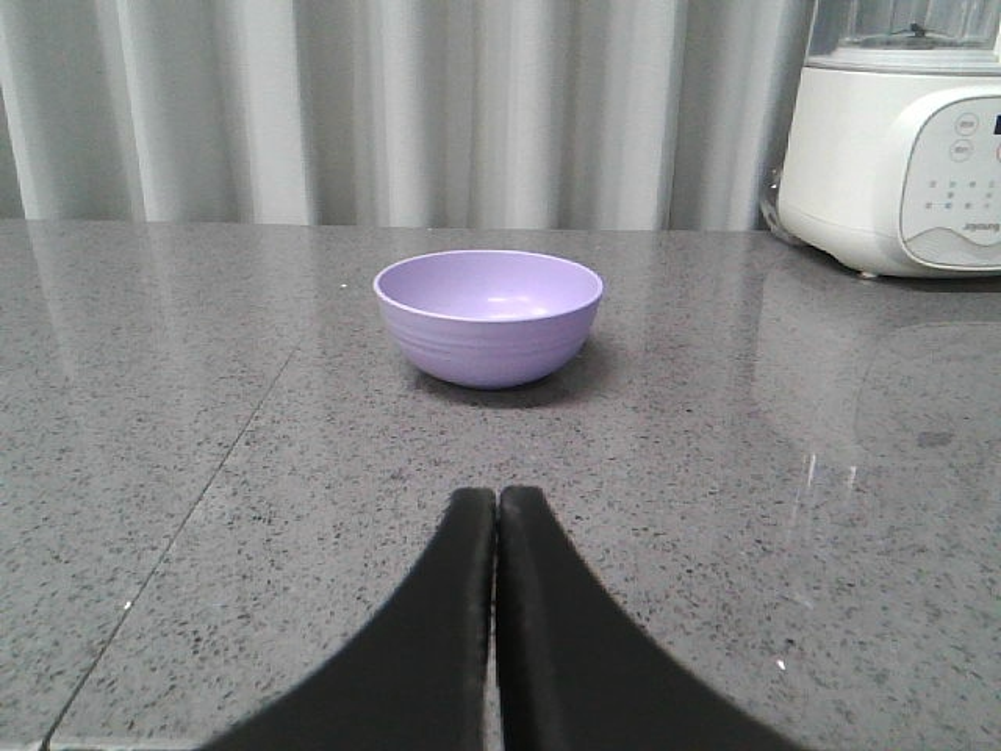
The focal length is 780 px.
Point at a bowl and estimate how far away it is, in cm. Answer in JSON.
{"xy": [516, 335], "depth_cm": 39.6}
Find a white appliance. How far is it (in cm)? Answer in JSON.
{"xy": [892, 171], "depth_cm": 59.5}
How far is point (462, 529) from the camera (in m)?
0.100
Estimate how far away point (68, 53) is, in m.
0.783
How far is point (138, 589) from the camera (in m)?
0.289
